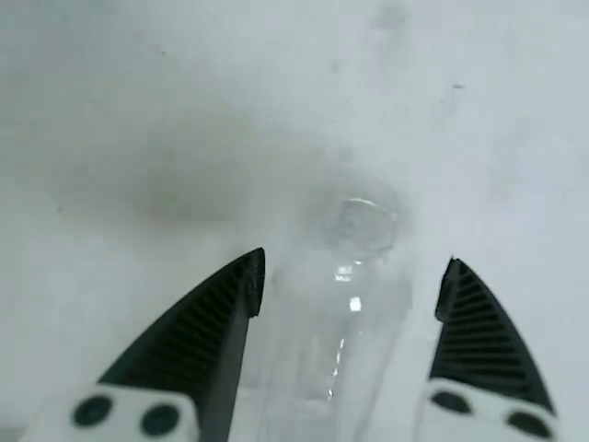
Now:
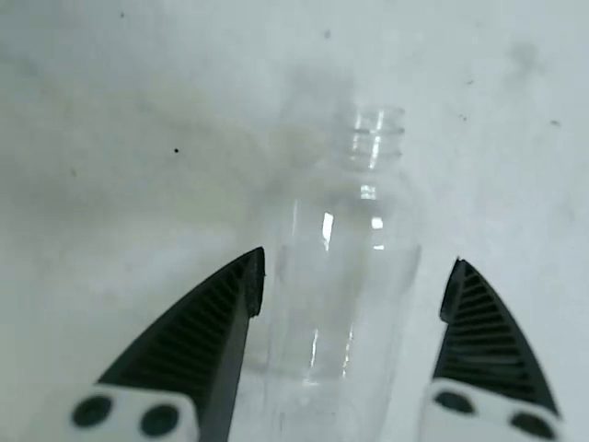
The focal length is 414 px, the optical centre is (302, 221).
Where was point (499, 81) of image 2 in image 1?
[371, 58]
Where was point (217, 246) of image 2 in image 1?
[133, 283]
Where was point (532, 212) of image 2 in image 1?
[457, 193]
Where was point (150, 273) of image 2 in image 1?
[83, 316]
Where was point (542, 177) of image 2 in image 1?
[459, 153]
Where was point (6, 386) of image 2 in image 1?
[10, 418]
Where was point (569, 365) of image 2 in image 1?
[554, 347]
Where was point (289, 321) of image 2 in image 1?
hidden
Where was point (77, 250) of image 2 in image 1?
[17, 305]
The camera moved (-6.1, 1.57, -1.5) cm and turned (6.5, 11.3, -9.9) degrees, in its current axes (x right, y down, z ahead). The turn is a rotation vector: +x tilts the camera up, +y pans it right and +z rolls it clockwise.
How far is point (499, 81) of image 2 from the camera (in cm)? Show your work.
In image 1: (371, 58)
Lens distortion: small
Corrected for the turn = (371, 58) rotated by (-6.5, -11.3, 9.9) degrees = (310, 119)
Parallax in x = 310 - 499 = -189 px
Pixels from centre = 310 - 302 = 8 px
Depth = (focal length * move right - pixels from centre * move ahead) / parallax = (414 * (-6.1) - 8 * (-1.5)) / (-189) = (-2525.4 - (-12)) / (-189) = -2513.4 / (-189) = 13.3 cm
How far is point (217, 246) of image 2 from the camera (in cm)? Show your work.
In image 1: (133, 283)
Lens distortion: small
Corrected for the turn = (133, 283) rotated by (-6.5, -11.3, 9.9) degrees = (9, 300)
Parallax in x = 9 - 217 = -208 px
Pixels from centre = 9 - 302 = -293 px
Depth = (focal length * move right - pixels from centre * move ahead) / parallax = (414 * (-6.1) - (-293) * (-1.5)) / (-208) = (-2525.4 - 439.5) / (-208) = -2964.9 / (-208) = 14.3 cm
